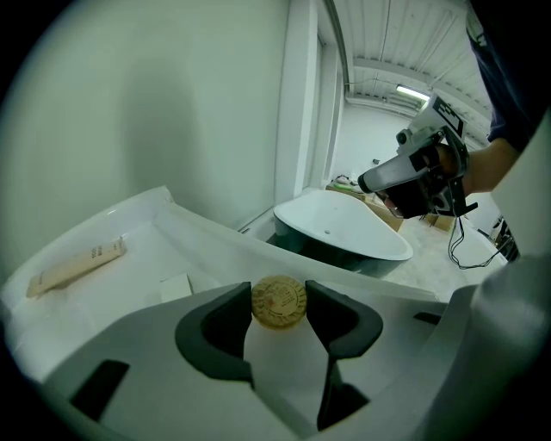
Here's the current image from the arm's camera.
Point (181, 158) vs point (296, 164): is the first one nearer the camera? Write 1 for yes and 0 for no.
1

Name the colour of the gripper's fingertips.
Black

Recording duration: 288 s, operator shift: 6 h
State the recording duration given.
The recording duration is 288 s.

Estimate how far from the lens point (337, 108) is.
roughly 174.9 cm

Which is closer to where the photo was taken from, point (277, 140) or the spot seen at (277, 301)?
the spot seen at (277, 301)

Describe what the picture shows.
A fisheye wrist-camera view shows a gripper with a round, gold-coloured object between its jaws, near white basins in a bright room where a person's hand holds another device.

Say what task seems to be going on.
Gripping a small round object

